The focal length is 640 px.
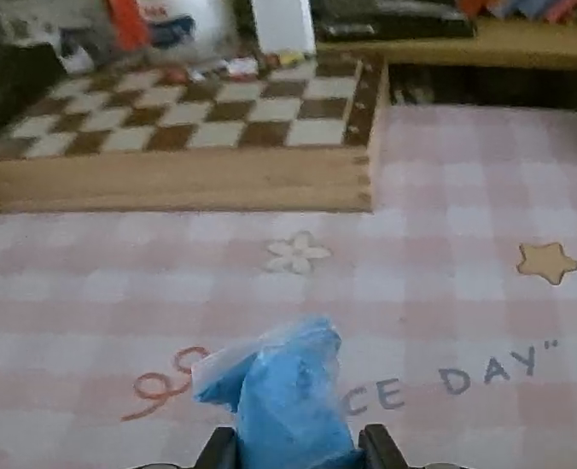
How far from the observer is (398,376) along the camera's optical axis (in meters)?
0.29

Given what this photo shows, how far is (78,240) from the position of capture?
16.07 inches

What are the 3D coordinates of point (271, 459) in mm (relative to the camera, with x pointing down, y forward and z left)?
(46, 125, 4)

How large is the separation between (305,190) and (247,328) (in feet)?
0.33

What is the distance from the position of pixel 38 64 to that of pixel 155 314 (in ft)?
1.06

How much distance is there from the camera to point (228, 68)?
0.47 m

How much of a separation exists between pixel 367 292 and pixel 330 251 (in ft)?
0.13

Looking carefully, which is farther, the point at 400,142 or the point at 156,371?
the point at 400,142

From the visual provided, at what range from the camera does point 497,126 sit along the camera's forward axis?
0.46 metres

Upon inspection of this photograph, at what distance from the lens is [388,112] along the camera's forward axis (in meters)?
0.48

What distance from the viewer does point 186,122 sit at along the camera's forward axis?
41.6 centimetres

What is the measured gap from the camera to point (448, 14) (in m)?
0.49

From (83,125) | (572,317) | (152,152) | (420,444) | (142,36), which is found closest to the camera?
(420,444)

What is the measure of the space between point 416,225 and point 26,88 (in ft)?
1.18

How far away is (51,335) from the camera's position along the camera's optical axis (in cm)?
33.9

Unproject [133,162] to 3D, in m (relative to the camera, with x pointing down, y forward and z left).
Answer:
(-0.047, 0.399, 0.099)

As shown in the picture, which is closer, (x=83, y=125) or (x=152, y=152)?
(x=152, y=152)
